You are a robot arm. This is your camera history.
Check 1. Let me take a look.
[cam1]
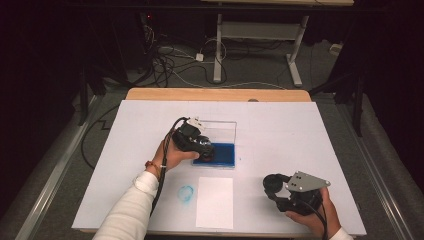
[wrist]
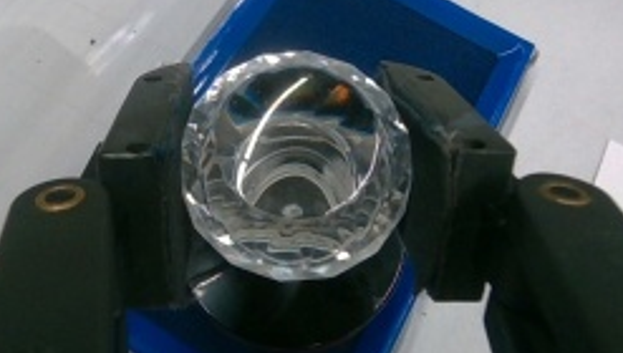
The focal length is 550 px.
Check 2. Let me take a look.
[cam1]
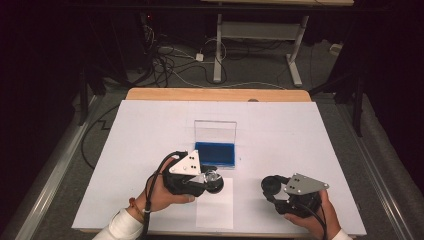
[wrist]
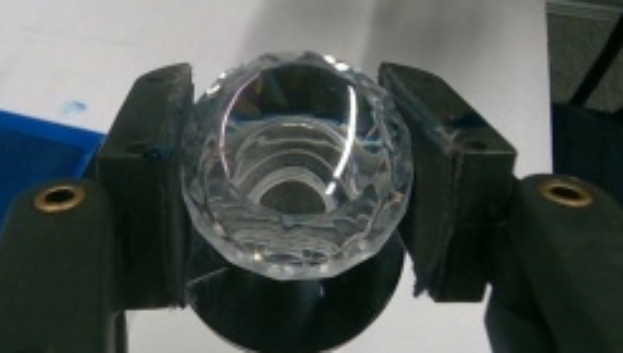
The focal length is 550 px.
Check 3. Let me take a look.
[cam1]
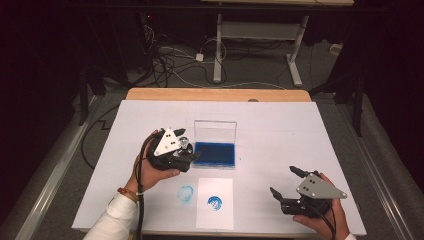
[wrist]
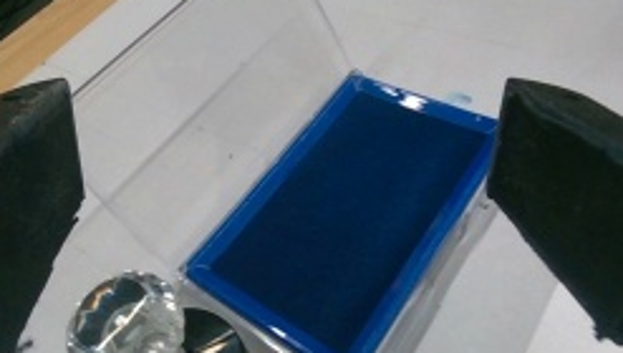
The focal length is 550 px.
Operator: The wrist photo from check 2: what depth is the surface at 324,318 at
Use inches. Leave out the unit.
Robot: 4.3
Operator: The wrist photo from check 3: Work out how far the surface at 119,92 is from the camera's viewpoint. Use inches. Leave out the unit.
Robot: 8.2
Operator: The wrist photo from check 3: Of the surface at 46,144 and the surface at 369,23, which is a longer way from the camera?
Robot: surface at 369,23
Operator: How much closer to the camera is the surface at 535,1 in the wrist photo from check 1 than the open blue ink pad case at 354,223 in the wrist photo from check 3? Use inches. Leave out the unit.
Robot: 1.3
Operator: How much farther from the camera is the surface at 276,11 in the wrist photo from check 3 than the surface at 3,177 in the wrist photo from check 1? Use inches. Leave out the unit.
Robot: 4.5
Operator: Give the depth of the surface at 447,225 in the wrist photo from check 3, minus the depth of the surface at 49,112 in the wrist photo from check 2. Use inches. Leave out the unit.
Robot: -1.5
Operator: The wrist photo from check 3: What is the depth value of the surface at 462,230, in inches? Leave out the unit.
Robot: 9.0
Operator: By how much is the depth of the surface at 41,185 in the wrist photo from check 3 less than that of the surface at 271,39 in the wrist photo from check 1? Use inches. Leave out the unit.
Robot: 2.9
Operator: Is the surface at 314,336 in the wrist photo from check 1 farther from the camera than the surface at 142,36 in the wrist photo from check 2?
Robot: No.
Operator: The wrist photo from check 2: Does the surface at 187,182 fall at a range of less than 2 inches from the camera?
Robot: No.
